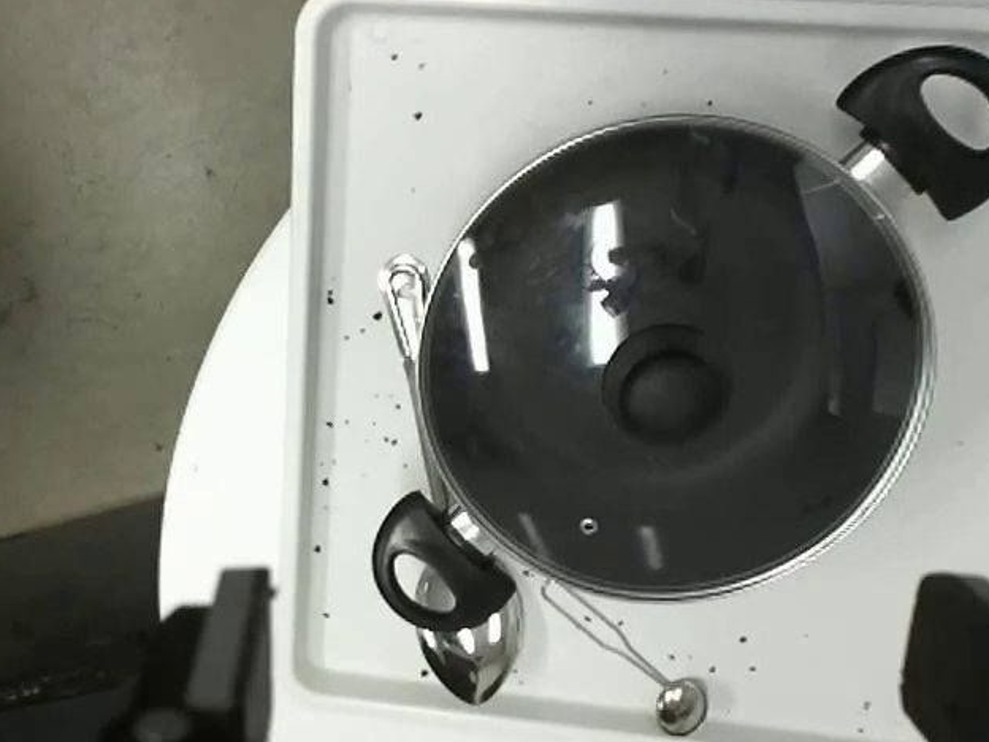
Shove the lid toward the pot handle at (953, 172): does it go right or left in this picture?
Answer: right
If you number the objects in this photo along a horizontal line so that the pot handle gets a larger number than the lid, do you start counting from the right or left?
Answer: left
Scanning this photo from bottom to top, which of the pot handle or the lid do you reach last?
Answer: the pot handle
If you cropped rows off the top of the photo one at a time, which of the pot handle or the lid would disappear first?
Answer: the pot handle
